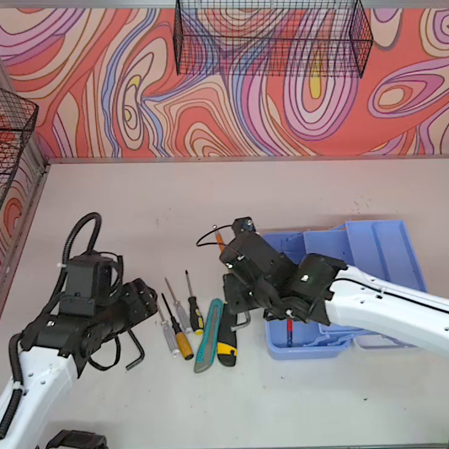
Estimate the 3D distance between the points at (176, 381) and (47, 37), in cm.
78.7
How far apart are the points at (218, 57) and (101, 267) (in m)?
0.61
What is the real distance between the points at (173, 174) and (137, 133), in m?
0.15
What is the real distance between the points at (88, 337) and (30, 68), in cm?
74.8
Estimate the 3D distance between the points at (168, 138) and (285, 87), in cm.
34.4
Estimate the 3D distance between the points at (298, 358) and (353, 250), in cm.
24.1
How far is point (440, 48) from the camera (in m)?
1.05
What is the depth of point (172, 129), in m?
1.21
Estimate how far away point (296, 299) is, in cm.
56.6
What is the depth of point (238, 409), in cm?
83.2
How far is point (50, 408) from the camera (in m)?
0.51
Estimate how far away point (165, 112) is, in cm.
117.5
